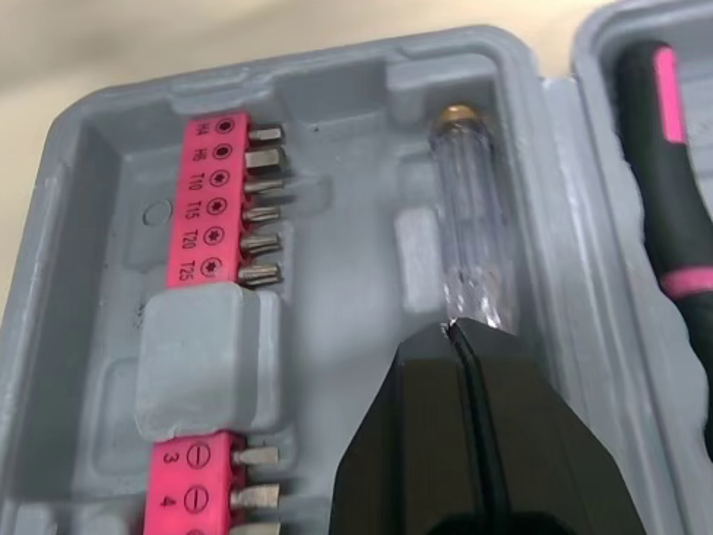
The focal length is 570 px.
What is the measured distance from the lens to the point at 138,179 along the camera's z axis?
0.164 m

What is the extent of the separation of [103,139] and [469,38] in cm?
9.9

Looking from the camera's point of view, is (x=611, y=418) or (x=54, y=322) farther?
(x=54, y=322)

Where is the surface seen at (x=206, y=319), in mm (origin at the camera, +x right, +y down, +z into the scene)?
(-30, 11, 118)

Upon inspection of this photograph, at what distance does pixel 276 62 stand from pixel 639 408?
0.384ft

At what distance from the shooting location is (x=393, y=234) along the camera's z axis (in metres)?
0.139

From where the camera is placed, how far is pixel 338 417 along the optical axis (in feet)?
0.397

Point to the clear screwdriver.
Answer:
(472, 218)

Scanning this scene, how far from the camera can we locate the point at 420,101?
0.144 meters

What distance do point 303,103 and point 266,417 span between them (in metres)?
0.084

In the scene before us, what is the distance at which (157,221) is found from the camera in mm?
159

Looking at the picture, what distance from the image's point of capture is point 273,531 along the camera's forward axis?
0.342 feet

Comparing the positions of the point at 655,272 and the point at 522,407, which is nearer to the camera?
the point at 522,407

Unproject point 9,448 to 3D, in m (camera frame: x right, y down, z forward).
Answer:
(-0.067, 0.035, 0.113)

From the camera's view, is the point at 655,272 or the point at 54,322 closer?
the point at 655,272

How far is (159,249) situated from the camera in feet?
0.506

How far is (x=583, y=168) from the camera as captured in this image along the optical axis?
12.2cm

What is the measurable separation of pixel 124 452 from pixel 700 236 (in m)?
0.131
